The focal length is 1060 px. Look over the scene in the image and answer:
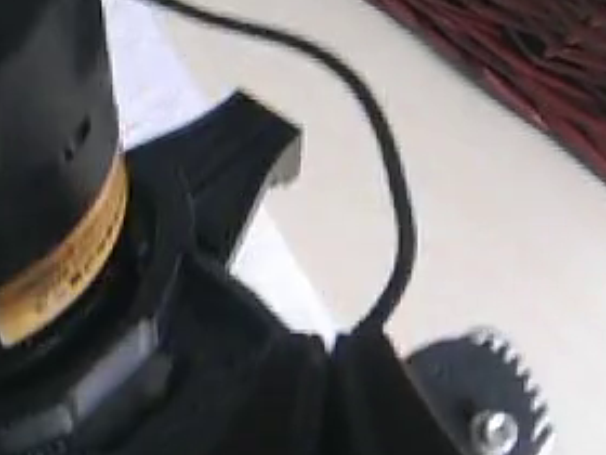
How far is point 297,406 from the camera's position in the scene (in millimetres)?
100

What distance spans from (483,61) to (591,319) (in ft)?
0.37

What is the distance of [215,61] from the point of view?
16.55 inches

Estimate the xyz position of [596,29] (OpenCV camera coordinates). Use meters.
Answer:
(0.105, -0.070, 0.375)

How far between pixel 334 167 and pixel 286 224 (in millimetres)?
31

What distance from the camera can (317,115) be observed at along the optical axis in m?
0.42

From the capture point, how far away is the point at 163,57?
1.364 ft

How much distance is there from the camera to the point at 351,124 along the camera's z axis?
16.85 inches

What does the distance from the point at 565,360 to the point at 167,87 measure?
0.619ft

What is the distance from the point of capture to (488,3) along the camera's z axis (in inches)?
15.82

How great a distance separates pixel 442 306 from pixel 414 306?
0.038ft

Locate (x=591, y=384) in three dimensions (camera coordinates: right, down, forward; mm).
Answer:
(113, 61, 425)

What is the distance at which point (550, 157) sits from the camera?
0.45m

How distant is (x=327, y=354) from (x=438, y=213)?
0.32m

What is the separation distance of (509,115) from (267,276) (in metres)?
0.13

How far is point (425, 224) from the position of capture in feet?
1.39

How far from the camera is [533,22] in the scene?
1.293 feet

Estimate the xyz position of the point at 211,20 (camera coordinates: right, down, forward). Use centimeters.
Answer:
(-3.7, -8.2, 41.9)
